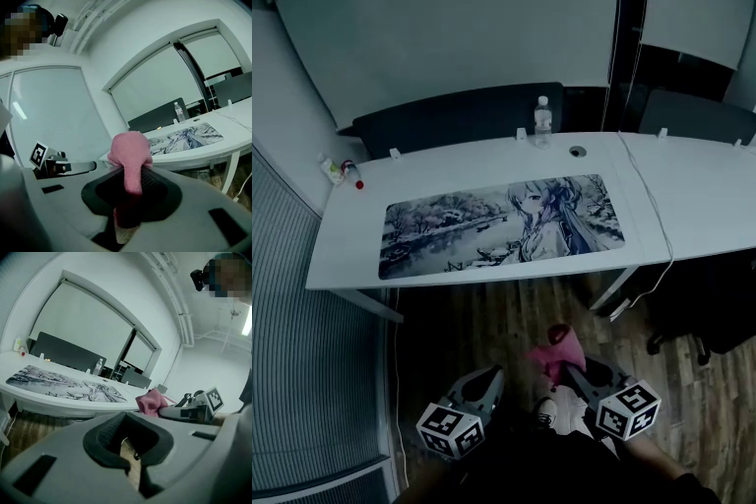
which one closer to camera, point (97, 130) or the pink cloth located at (130, 153)? -> The pink cloth located at (130, 153).
which one closer to camera, point (140, 158) or point (94, 130)? -> Point (140, 158).
which one closer to camera, point (195, 81) or point (129, 71)? -> Point (195, 81).
which one closer to camera, point (176, 106) or point (197, 123)? -> Point (197, 123).
How far apart, point to point, are point (140, 158) and the pink cloth located at (130, 153)? -> Roughly 1.8 centimetres.
How far is it from point (197, 123) over to point (94, 130)? -> Roughly 120.8 centimetres.
